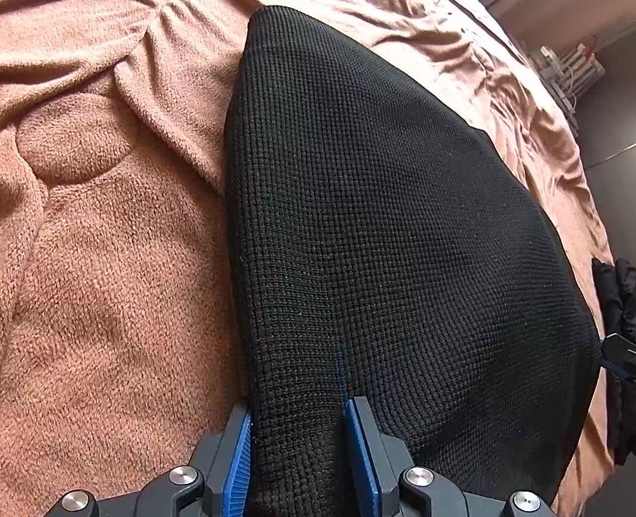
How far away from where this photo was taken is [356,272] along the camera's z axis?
0.407ft

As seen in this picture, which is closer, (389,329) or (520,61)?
(389,329)

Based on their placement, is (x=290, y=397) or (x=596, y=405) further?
(x=596, y=405)

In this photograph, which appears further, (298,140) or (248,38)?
(248,38)

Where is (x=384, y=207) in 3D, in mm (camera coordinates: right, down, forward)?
(26, -20, 142)

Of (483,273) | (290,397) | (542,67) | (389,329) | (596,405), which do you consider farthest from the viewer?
(542,67)

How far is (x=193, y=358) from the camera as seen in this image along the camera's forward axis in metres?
0.120

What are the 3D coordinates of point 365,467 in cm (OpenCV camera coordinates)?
(1.1, 4.7, 7.2)

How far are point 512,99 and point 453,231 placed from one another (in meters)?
0.481

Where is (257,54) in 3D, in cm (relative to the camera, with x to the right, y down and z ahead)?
(-2.8, -10.1, 15.6)

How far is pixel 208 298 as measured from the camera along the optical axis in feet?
0.436

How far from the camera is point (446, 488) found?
61 millimetres

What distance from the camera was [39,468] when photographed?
0.245 feet

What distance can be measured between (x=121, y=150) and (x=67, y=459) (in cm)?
12.1

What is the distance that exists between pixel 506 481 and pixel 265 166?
173 mm

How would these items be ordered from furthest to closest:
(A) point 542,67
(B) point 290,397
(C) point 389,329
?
(A) point 542,67, (C) point 389,329, (B) point 290,397

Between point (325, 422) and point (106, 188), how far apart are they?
4.71 inches

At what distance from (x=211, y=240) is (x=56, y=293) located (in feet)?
0.213

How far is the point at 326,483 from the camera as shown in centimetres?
8.8

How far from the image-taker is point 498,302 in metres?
0.149

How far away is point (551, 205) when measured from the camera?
428 millimetres

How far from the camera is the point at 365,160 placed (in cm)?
14.7

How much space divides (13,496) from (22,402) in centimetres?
3.3
